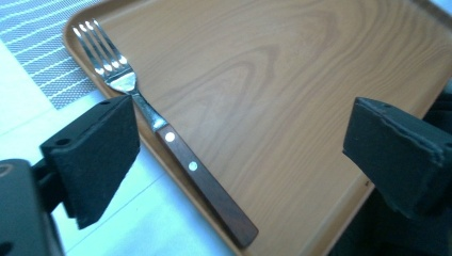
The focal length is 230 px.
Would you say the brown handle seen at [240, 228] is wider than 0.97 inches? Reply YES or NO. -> NO
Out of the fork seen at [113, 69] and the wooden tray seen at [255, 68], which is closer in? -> fork
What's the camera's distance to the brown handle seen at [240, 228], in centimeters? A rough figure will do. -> 15
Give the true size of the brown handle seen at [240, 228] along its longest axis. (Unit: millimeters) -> 98
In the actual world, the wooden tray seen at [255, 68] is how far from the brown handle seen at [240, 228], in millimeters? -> 136
